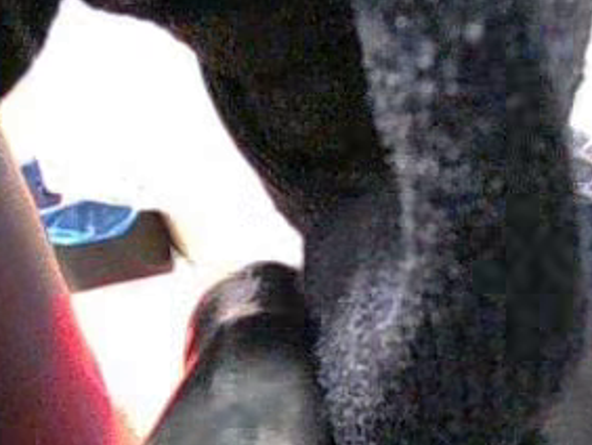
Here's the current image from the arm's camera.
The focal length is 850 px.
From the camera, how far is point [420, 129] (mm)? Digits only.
55
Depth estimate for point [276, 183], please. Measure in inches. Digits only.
3.3
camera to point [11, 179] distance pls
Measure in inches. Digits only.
13.7
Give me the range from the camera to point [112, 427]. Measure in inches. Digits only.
16.2
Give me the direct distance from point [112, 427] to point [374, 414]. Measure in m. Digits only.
0.376
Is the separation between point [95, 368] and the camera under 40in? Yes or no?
yes
